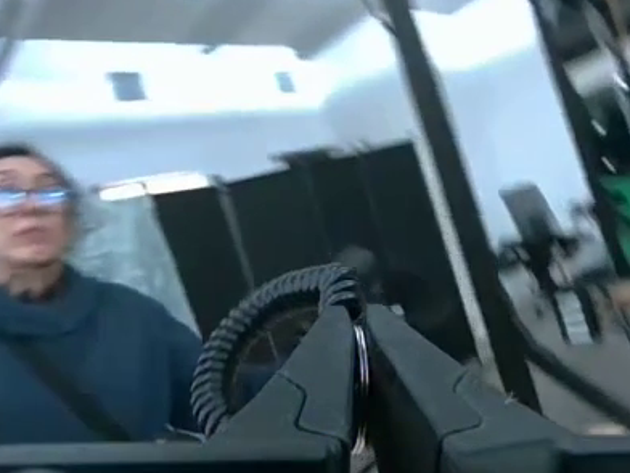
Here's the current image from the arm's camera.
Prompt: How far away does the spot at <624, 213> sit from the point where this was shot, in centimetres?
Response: Approximately 214.9 centimetres.

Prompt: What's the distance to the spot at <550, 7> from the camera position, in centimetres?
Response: That's 205.5 centimetres.

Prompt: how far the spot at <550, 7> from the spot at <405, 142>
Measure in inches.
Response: Close to 72.2 inches.

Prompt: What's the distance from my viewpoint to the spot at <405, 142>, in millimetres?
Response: Estimated at 3856 millimetres.

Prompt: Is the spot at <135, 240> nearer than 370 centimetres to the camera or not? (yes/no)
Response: Yes

